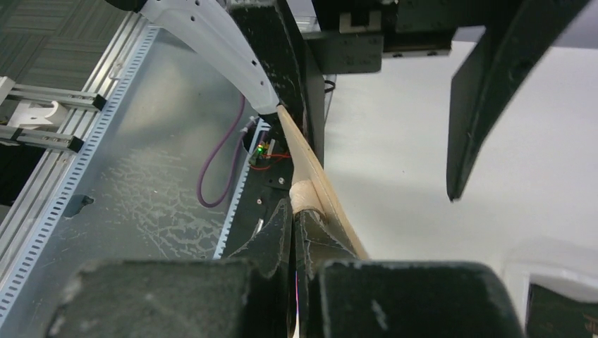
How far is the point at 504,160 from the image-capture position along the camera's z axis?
19.51 inches

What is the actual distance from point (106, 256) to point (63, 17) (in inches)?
98.37

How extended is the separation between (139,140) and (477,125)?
64.2cm

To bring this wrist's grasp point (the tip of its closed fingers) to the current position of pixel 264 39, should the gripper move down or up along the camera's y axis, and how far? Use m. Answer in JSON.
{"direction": "up", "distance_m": 0.073}

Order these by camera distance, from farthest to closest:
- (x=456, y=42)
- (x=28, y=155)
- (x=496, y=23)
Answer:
(x=28, y=155)
(x=456, y=42)
(x=496, y=23)

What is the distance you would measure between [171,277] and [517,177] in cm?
57.8

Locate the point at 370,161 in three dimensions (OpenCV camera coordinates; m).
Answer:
(0.128, -0.015, 0.533)

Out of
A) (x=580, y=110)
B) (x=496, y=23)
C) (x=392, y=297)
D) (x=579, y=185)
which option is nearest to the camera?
(x=392, y=297)

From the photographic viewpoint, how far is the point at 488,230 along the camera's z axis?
1.507 feet

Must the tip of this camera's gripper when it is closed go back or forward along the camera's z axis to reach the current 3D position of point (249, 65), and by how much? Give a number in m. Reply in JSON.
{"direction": "forward", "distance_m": 0.238}

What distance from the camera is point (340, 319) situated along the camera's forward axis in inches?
1.19

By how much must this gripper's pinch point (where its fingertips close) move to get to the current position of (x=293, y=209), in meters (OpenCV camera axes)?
(0.000, 0.000, -0.022)

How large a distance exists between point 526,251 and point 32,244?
85.0cm

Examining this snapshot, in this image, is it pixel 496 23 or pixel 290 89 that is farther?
pixel 290 89

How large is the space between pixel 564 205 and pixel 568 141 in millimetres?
113

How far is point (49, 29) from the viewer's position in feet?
7.143

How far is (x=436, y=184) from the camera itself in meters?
0.499

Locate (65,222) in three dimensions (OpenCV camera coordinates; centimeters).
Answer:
(-44.9, 10.1, 58.4)

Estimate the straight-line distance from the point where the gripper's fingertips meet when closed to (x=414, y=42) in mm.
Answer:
116

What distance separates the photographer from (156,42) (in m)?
0.741

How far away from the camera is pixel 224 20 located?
1.176 feet

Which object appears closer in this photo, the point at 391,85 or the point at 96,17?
the point at 391,85

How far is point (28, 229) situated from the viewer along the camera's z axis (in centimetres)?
59.1

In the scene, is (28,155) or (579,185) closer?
(579,185)

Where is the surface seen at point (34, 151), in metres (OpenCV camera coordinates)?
(-0.639, -0.045, 0.733)

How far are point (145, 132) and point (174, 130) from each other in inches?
2.60

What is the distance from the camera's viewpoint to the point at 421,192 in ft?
1.634
